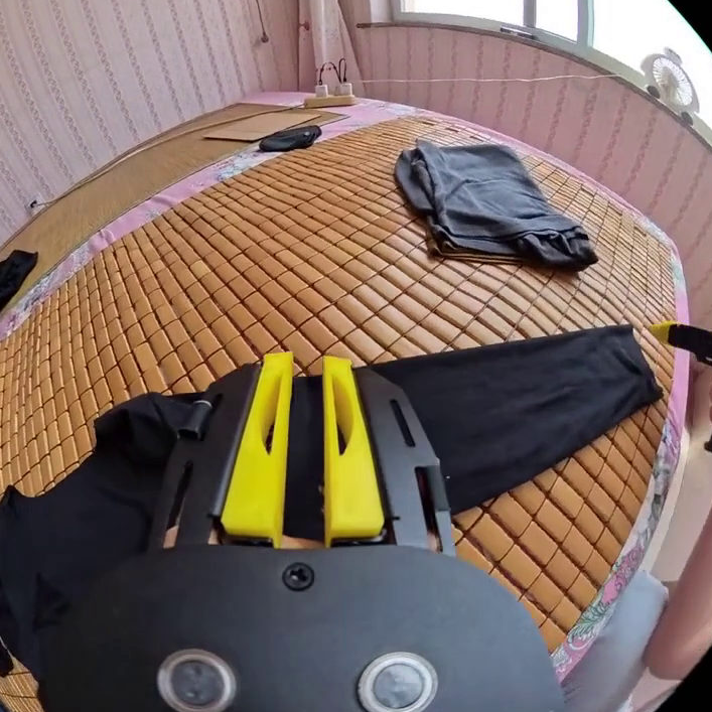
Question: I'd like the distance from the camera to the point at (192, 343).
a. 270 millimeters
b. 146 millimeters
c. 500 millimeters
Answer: a

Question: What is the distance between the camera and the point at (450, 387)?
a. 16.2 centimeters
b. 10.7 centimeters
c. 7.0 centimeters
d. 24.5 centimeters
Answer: d

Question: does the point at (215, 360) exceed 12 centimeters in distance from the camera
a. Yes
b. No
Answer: a

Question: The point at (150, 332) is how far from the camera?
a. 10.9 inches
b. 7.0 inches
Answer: a

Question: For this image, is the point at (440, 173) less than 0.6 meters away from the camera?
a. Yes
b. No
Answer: a

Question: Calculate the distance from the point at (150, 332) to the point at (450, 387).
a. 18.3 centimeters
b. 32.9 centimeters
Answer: b

